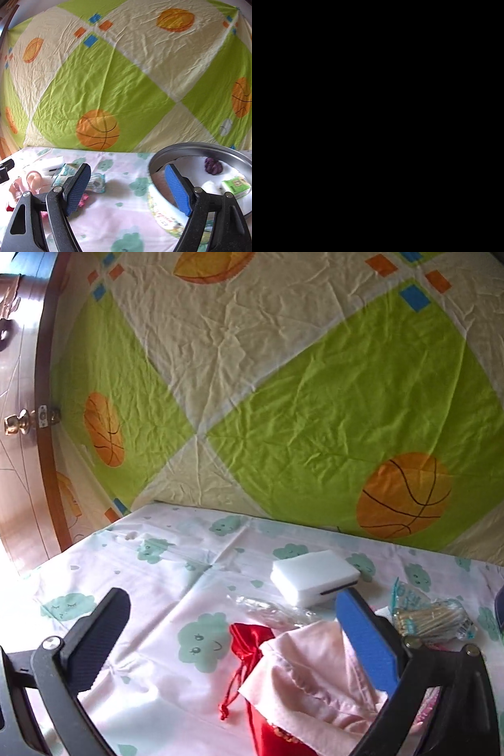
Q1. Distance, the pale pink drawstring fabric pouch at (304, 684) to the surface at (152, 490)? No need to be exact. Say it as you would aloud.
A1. forty-three centimetres

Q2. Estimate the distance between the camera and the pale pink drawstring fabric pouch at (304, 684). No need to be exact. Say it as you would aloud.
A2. eleven centimetres

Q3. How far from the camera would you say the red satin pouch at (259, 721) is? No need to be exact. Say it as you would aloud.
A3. ten centimetres

